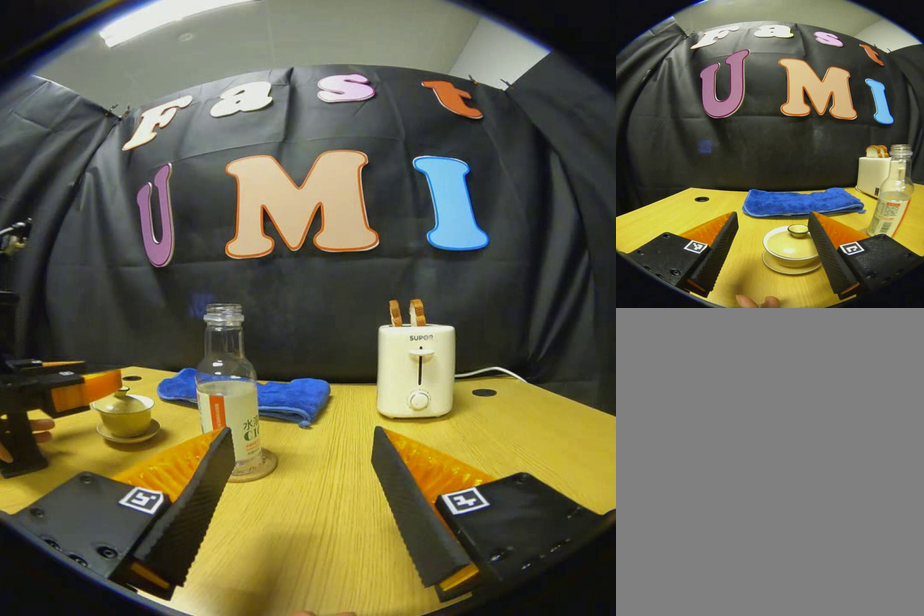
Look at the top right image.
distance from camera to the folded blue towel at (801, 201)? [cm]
34 centimeters
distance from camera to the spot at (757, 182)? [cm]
54 centimeters
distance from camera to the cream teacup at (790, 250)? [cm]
12 centimeters
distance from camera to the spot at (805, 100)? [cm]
47 centimeters
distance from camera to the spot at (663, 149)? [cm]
49 centimeters
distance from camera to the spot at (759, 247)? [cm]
19 centimeters
